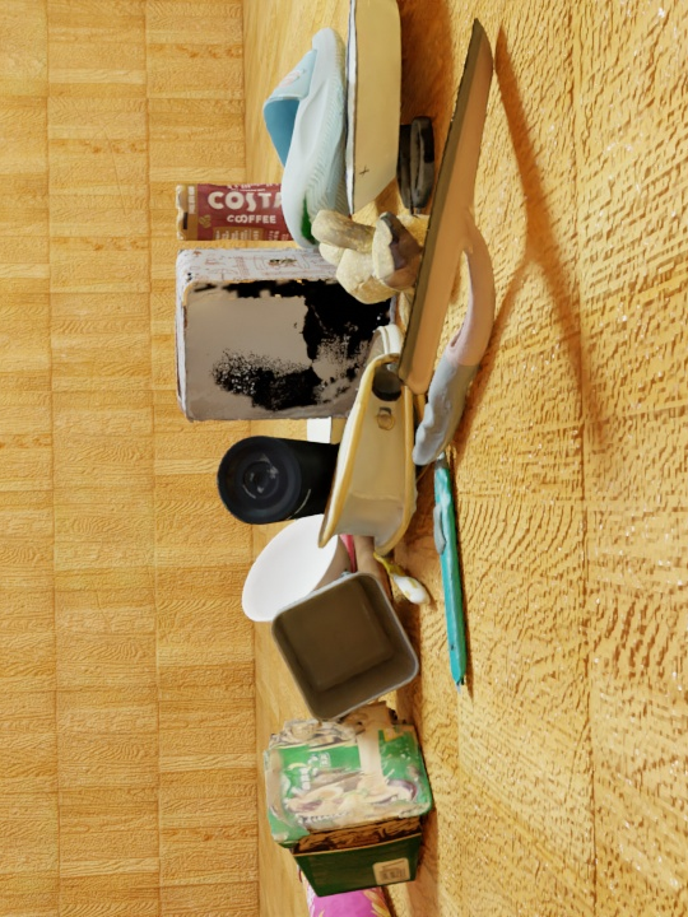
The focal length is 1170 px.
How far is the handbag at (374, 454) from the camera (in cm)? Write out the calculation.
Opposite edges: (396, 326), (352, 534)
Physical size across the line of sight ≈ 15.9 cm
Size in pixels = √((396 - 352)² + (534 - 326)²) = 213 px
Depth = focal length · physical size / size in pixels = 1170 · 15.9 / 213 = 87.3 cm
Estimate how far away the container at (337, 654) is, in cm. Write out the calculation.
Opposite edges: (317, 590), (372, 701)
Physical size across the line of sight ≈ 9.7 cm
Size in pixels = √((372 - 317)² + (701 - 590)²) = 124 px
Depth = focal length · physical size / size in pixels = 1170 · 9.7 / 124 = 91.5 cm
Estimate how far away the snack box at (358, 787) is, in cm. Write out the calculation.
Opposite edges: (354, 710), (354, 891)
Physical size across the line of sight ≈ 13.8 cm
Size in pixels = 891 - 710 = 181 px
Depth = focal length · physical size / size in pixels = 1170 · 13.8 / 181 = 89.2 cm
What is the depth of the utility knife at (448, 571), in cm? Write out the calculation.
Opposite edges: (439, 458), (459, 687)
Physical size across the line of sight ≈ 14.5 cm
Size in pixels = √((459 - 439)² + (687 - 458)²) = 230 px
Depth = focal length · physical size / size in pixels = 1170 · 14.5 / 230 = 73.8 cm
